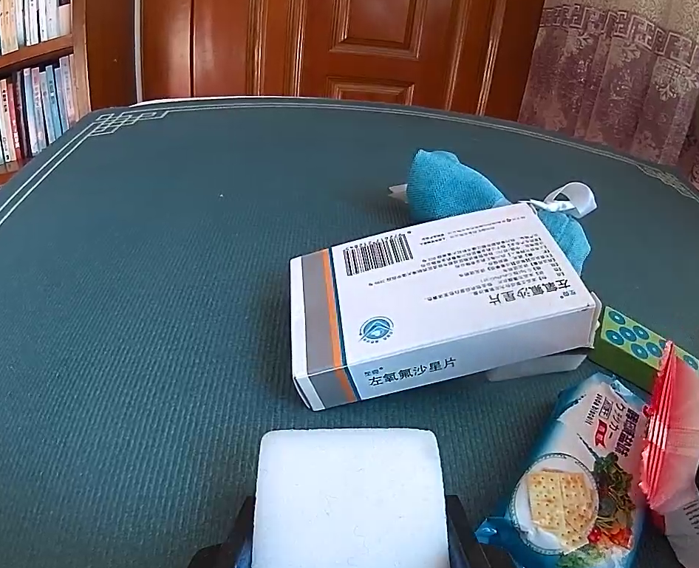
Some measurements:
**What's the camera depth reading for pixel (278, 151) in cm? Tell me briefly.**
The depth of pixel (278, 151) is 34.0 cm.

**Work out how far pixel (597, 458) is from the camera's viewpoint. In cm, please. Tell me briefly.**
Judging by eye, pixel (597, 458) is 11.9 cm from the camera.

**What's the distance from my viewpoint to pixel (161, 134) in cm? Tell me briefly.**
Pixel (161, 134) is at a depth of 37.3 cm.

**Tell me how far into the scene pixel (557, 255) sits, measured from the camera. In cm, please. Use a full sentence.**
Relative to the camera, pixel (557, 255) sits at a depth of 15.0 cm.

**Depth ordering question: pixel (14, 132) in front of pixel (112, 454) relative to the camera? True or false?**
false

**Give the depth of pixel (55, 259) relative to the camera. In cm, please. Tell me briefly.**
The camera sees pixel (55, 259) at a depth of 21.5 cm.

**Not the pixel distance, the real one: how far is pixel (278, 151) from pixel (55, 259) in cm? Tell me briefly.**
The 3D distance between pixel (278, 151) and pixel (55, 259) comes to 18.4 cm.

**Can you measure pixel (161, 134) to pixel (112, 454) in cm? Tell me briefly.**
distance from pixel (161, 134) to pixel (112, 454) is roughly 32.5 cm

